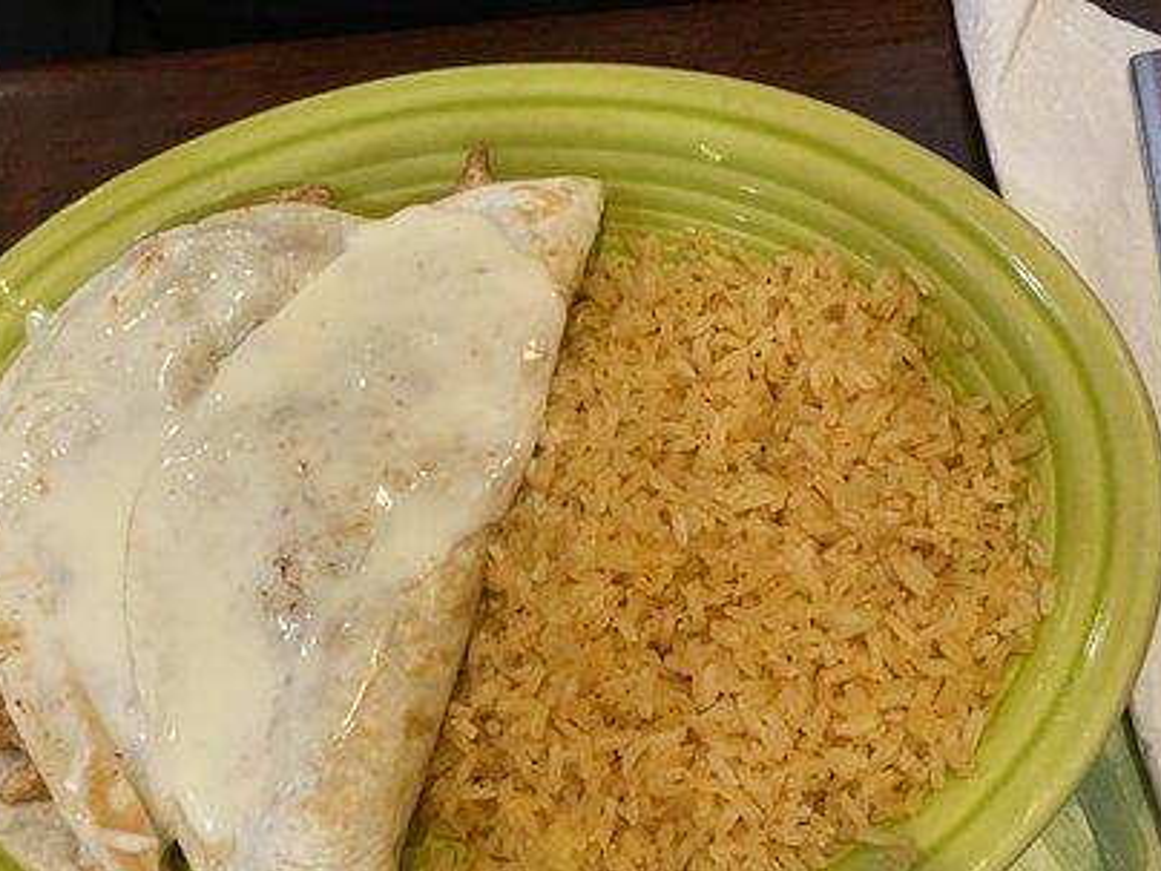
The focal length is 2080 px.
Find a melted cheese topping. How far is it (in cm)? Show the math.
Position in the image: (329, 501)
Endpoints: (162, 789), (484, 219)
Size in the image = √((484 − 162)² + (789 − 219)²) = 655 px
Actual size ≈ 15.5 cm
Distance = focal length × actual size ÷ size in the image = 2080 × 15.5 ÷ 655 = 49.2 cm
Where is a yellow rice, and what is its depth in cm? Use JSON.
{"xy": [734, 593], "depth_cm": 48.4}
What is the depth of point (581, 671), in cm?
48.4
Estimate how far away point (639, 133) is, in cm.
54.3
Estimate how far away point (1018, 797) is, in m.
0.45
